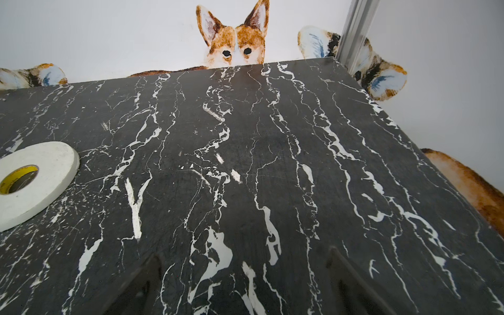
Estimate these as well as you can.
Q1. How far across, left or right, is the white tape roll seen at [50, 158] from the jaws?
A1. Best guess: 26.6 centimeters to the left.

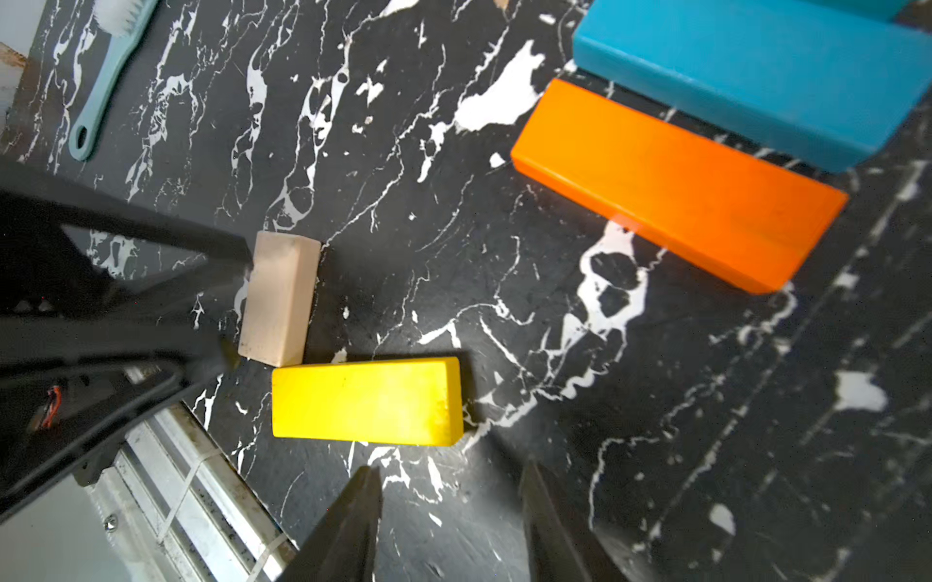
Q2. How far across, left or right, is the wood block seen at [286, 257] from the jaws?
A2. Best guess: 8.0 centimeters to the left.

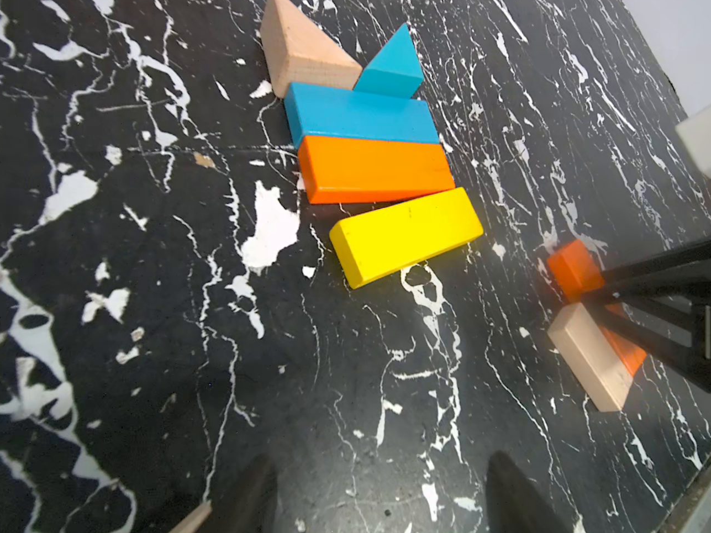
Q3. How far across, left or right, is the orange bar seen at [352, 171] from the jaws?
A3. Best guess: 1.6 centimeters to the left.

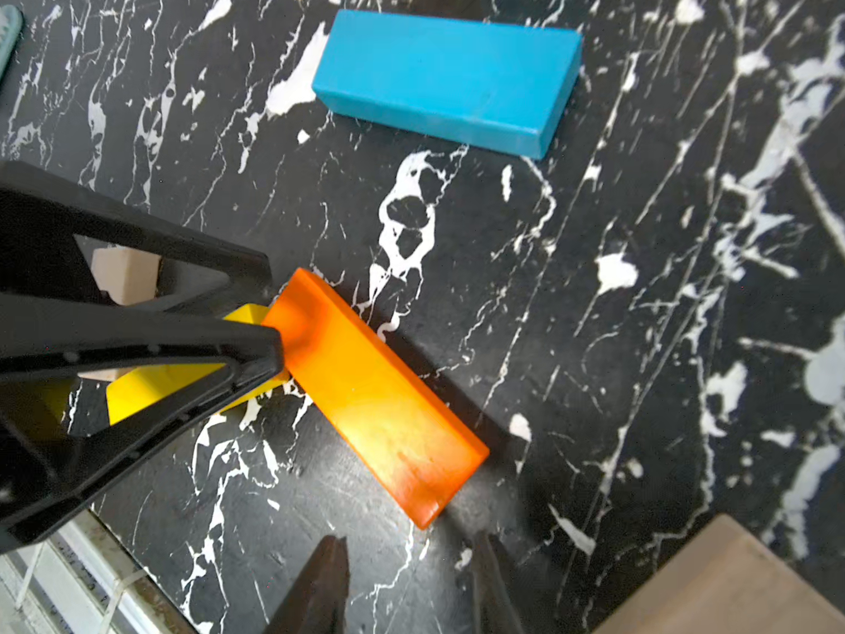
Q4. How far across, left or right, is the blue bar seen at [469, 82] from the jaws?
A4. Best guess: 1.7 centimeters to the right.

